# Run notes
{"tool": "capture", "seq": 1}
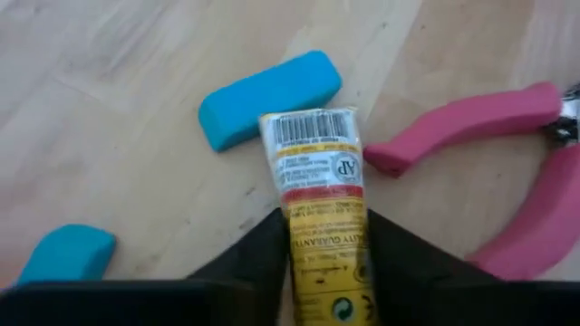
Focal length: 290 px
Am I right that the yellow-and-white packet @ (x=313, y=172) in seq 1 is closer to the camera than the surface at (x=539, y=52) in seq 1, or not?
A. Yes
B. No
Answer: A
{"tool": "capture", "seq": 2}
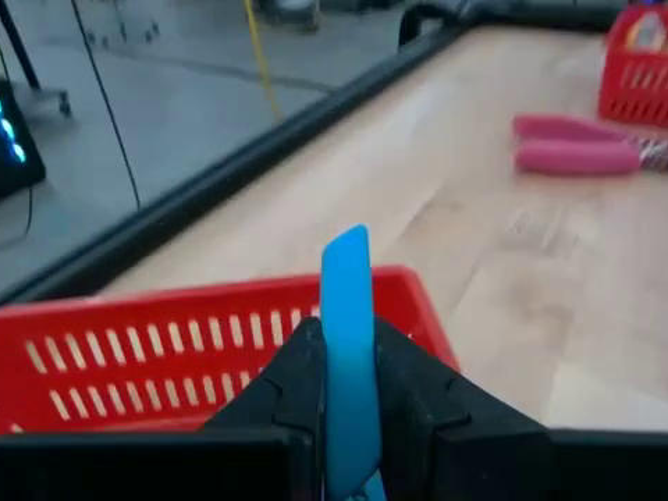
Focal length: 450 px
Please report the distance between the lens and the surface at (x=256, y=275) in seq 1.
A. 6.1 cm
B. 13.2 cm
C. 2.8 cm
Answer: A
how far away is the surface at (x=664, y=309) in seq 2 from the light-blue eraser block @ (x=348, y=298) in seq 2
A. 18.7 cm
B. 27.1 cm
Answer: A
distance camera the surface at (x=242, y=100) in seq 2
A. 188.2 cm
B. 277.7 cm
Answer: B
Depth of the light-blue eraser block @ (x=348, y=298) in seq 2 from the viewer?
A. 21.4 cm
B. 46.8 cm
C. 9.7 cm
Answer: C
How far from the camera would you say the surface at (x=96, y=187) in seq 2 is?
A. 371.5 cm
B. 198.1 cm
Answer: B
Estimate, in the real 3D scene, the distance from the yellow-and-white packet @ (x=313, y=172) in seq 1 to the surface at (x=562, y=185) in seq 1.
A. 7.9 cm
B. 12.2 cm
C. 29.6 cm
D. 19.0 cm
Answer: A
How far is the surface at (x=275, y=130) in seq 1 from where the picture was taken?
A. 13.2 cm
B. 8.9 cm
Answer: B
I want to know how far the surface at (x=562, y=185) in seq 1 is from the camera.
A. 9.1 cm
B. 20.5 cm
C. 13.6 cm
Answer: A
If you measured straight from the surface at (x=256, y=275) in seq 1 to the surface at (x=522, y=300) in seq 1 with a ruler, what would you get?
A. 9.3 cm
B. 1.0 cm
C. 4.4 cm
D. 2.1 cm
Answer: C
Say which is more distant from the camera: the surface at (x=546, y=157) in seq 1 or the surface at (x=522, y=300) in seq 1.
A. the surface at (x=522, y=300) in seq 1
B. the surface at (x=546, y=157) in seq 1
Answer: B
